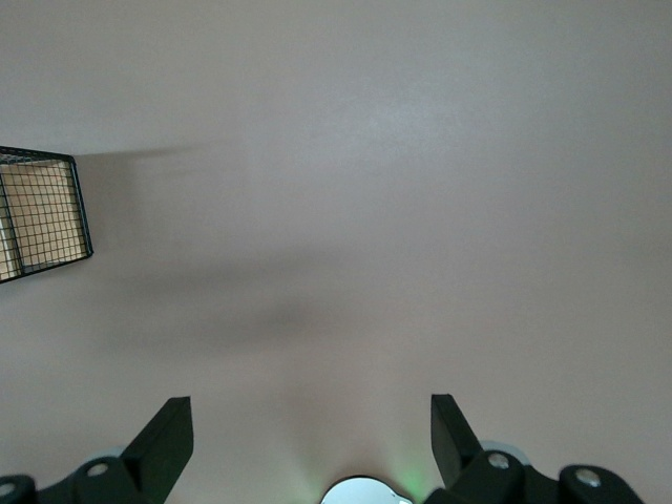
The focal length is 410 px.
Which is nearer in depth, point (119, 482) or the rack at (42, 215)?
point (119, 482)

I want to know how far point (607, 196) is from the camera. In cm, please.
62.8 centimeters

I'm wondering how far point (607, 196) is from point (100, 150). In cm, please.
78.6 centimeters

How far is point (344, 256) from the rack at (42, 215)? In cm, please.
44.4 centimeters

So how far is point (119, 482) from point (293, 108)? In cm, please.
57.6 centimeters

